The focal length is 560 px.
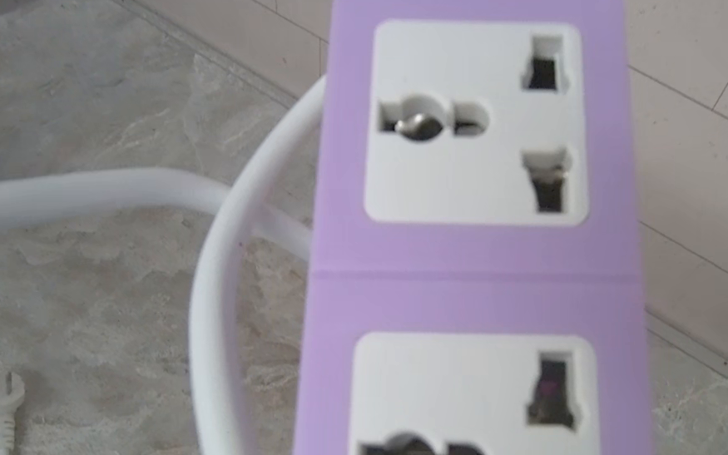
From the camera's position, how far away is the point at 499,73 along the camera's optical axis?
9.0 centimetres

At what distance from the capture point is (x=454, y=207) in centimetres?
8.2

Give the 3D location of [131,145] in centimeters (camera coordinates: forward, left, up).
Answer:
(66.9, 23.7, 7.4)

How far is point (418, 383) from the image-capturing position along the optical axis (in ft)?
0.237

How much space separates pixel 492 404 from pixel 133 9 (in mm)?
866

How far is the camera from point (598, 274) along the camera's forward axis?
74 millimetres

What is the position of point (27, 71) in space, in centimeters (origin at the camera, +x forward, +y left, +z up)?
(74.4, 36.7, 15.5)

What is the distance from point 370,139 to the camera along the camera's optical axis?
89 millimetres

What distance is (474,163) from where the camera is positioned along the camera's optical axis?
84 mm

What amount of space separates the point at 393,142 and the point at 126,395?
460 millimetres

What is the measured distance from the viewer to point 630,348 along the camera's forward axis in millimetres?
70

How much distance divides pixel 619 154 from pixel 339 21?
0.162ft

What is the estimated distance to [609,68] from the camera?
8.7 cm

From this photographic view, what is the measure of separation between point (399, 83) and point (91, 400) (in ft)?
1.538

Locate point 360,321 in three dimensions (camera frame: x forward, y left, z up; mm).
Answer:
(77, 0, -12)

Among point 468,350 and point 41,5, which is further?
point 41,5

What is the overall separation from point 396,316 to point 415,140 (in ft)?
0.093

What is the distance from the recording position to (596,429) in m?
0.066

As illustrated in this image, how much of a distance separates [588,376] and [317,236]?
42 millimetres

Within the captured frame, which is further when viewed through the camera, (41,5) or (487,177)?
(41,5)
